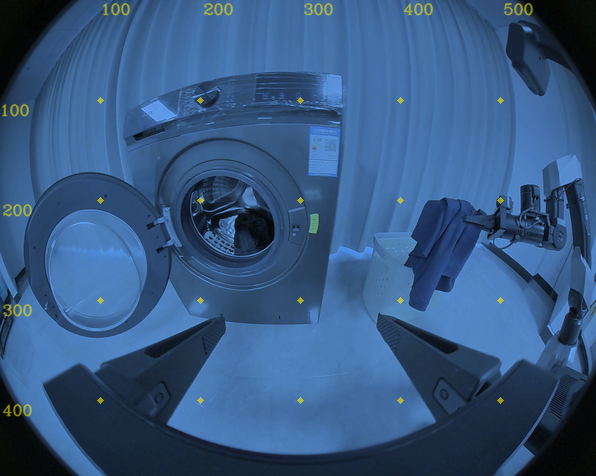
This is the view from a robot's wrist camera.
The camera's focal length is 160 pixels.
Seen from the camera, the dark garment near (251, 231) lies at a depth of 63.1cm.
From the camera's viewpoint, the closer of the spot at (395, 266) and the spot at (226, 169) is the spot at (226, 169).
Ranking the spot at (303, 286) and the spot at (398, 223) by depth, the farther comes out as the spot at (398, 223).
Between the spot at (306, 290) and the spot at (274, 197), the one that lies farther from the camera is the spot at (306, 290).
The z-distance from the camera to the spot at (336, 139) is 31.5cm.
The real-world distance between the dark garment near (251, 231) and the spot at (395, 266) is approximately 54.6cm.
